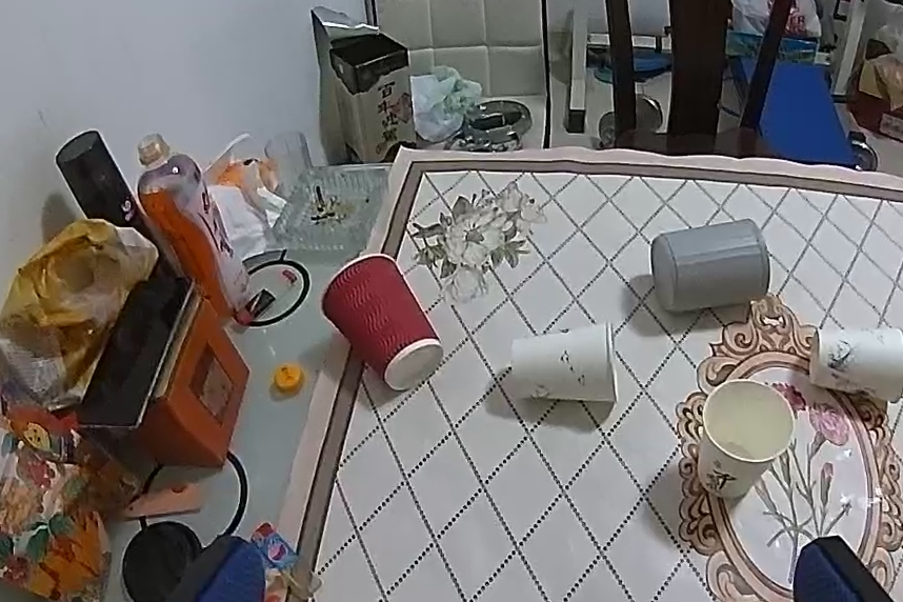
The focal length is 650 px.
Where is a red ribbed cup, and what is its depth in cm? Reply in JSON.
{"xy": [381, 320], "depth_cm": 56.9}
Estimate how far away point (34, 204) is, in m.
0.481
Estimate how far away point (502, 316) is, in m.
0.650
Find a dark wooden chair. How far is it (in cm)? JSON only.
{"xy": [705, 28], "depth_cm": 120.1}
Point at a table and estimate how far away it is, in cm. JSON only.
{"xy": [521, 586], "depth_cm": 48.5}
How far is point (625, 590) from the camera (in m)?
0.479
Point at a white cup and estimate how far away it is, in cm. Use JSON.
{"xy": [565, 362], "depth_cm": 54.3}
